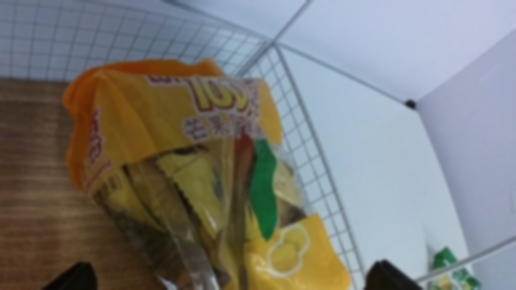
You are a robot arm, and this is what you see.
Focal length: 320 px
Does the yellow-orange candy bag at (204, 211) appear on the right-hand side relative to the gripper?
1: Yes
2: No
2
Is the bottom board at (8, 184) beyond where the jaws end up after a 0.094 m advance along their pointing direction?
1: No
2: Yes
1
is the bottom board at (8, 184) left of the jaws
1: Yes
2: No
1
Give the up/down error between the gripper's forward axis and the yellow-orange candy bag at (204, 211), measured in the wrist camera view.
0.006 m up
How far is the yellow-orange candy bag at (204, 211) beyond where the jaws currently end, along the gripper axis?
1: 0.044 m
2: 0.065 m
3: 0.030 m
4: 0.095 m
3
